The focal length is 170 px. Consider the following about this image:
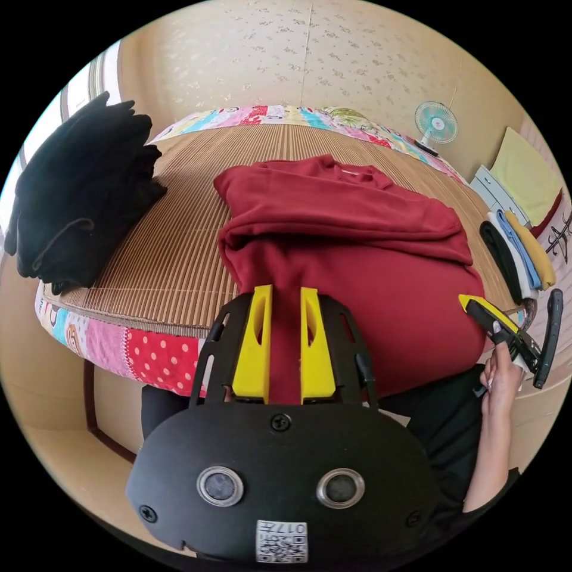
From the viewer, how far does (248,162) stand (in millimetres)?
289

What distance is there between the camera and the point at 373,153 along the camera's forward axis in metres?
0.40

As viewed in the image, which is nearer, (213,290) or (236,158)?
(213,290)

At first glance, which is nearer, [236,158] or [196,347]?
[196,347]

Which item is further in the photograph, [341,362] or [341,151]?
[341,151]

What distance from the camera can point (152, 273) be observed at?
0.17 m

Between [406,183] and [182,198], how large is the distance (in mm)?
534

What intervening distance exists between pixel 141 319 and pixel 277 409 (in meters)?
0.18

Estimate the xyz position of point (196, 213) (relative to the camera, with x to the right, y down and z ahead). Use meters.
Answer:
(-0.137, -0.117, 0.212)

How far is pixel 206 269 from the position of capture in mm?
170

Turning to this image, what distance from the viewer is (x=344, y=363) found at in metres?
0.07

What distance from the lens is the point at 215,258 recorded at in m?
0.18

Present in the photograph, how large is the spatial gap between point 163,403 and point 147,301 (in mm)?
145

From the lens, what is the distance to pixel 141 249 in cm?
18.2

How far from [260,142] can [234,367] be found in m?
0.53

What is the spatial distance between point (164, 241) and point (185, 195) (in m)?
0.11

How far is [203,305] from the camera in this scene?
5.95 inches

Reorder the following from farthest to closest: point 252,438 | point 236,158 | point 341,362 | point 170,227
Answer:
point 236,158 > point 170,227 > point 341,362 > point 252,438

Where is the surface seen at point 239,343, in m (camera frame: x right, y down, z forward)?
(-0.024, 0.026, 0.079)

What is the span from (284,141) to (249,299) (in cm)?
50.4

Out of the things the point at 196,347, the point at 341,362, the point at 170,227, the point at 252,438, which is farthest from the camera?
the point at 170,227

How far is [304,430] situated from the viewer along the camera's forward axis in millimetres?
43

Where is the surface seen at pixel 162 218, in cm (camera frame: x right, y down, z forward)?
(-20.4, -11.9, 20.9)
